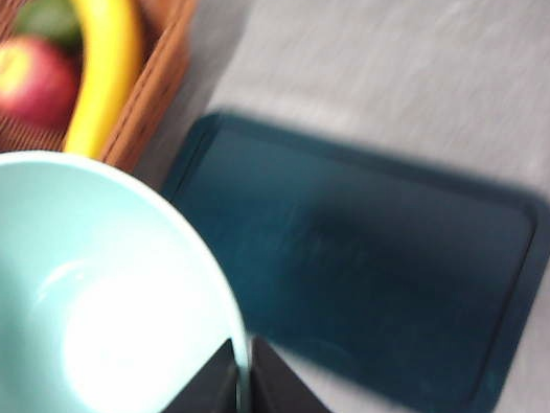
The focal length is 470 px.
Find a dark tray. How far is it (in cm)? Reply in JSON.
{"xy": [393, 270], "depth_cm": 31.3}
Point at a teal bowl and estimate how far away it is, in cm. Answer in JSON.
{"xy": [65, 301], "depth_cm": 17.1}
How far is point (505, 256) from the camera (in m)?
0.30
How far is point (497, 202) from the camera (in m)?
0.31
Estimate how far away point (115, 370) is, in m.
0.17
